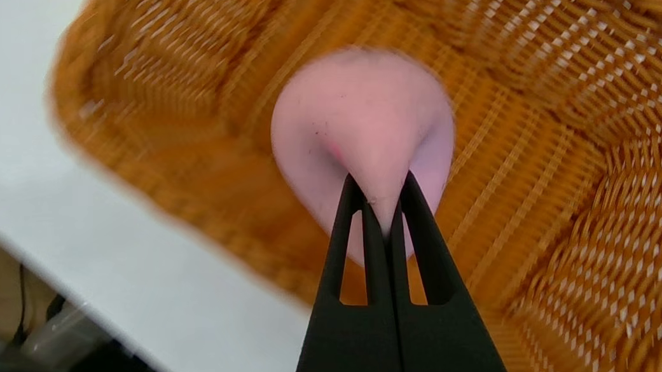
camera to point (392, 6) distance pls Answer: 312 millimeters
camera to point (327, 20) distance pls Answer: 315 millimeters
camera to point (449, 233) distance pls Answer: 302 millimeters
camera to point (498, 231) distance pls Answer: 302 millimeters
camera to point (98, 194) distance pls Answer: 336 millimeters
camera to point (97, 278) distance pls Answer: 332 millimeters
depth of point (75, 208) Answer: 336 millimeters
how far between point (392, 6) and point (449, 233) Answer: 177 millimeters
